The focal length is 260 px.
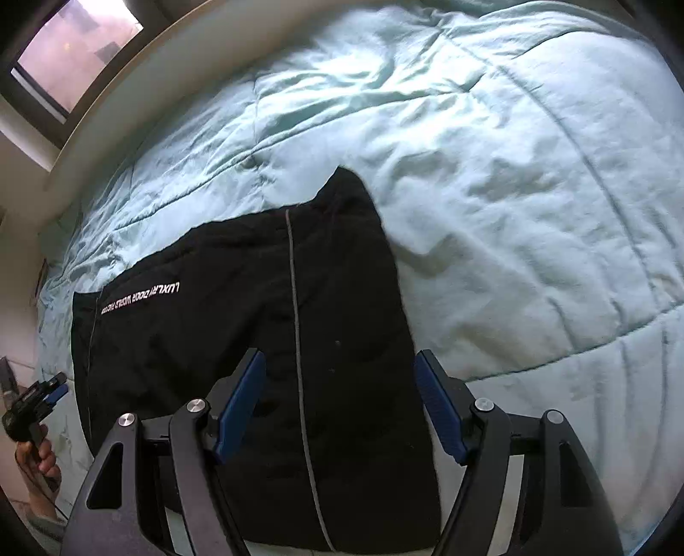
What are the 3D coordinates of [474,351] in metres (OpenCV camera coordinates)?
(0.106, 0.053, 0.184)

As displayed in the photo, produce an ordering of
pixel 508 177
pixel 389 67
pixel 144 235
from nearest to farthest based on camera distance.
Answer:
pixel 508 177 < pixel 389 67 < pixel 144 235

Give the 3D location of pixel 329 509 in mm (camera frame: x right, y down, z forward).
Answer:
(-6, 146, 126)

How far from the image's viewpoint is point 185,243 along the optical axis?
0.217 m

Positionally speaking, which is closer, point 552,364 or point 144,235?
point 552,364

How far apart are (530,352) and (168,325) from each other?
29.4 centimetres

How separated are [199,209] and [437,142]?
0.336 m

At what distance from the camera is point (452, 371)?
188 millimetres

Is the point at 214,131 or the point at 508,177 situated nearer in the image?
the point at 508,177

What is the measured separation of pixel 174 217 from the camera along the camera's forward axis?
0.365 m

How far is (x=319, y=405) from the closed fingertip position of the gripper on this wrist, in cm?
5.1

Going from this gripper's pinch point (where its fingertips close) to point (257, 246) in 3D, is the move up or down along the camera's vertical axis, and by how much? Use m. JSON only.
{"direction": "up", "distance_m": 0.067}

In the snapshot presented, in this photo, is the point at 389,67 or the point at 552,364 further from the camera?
the point at 389,67

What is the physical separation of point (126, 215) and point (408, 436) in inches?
25.28

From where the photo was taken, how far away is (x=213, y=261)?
20.6cm

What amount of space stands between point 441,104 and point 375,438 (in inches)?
13.65

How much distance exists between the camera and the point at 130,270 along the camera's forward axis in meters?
0.234

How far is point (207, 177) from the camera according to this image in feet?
1.196

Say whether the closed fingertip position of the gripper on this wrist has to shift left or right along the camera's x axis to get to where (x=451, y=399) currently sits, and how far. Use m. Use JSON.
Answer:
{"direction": "right", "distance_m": 0.036}

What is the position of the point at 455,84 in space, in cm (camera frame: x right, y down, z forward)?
(14.6, -25.0, 23.7)

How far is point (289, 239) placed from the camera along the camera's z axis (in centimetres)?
21.2

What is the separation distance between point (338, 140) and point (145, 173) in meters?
0.485

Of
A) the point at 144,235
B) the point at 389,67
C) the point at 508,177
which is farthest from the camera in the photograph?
the point at 144,235

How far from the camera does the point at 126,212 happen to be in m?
0.433

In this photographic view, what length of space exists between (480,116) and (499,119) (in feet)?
0.079

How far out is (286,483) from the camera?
138 mm

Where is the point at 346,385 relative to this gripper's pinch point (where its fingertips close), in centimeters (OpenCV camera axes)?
(0.3, 2.7, 2.9)
